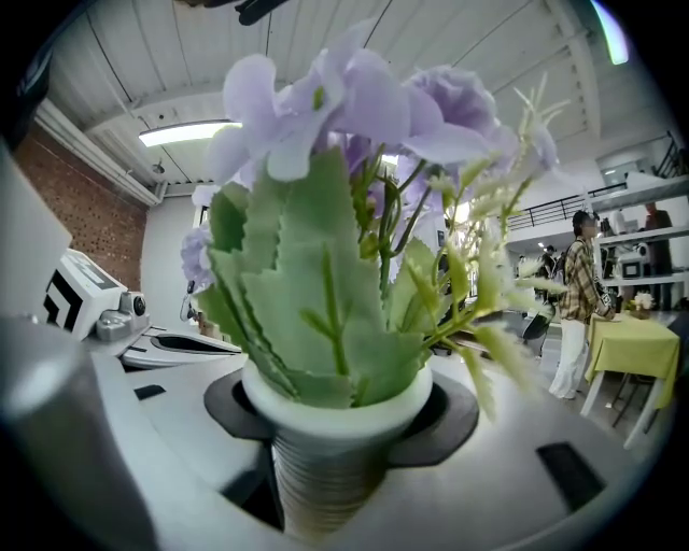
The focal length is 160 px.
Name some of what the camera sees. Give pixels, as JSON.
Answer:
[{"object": "white ribbed pot", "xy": [334, 453]}]

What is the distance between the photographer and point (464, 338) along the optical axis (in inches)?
83.42
